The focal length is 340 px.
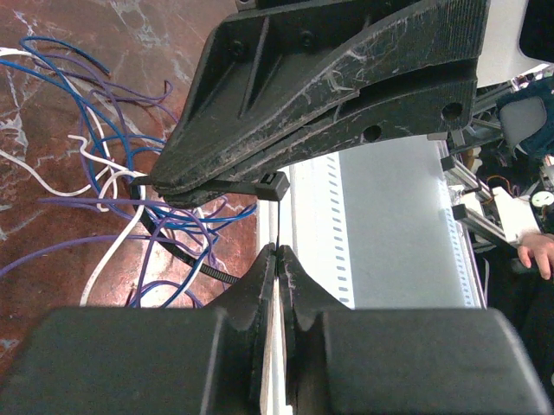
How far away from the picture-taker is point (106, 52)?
24.1cm

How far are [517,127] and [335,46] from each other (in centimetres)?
268.4

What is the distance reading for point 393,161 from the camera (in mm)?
533

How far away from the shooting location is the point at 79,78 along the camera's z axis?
222 mm

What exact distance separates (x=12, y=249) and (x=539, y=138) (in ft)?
9.245

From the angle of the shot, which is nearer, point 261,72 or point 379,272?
point 261,72

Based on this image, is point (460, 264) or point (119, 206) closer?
point (119, 206)

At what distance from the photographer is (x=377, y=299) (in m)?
0.386

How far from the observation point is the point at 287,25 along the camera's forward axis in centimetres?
12.8

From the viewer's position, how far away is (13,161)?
182 millimetres

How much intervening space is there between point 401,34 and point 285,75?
0.041 m

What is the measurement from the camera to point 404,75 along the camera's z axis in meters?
0.125

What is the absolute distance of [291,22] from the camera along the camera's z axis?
0.417 feet

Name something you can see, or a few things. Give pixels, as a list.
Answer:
- wires (165, 226)
- zip tie (260, 183)

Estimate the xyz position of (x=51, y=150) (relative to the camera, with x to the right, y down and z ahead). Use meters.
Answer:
(-0.133, -0.035, 0.198)

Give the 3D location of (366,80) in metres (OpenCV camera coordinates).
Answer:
(0.030, -0.044, 0.115)

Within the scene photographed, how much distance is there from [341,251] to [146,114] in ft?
0.758

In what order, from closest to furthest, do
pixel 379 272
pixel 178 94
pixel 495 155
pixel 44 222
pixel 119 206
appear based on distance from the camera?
pixel 44 222, pixel 119 206, pixel 178 94, pixel 379 272, pixel 495 155
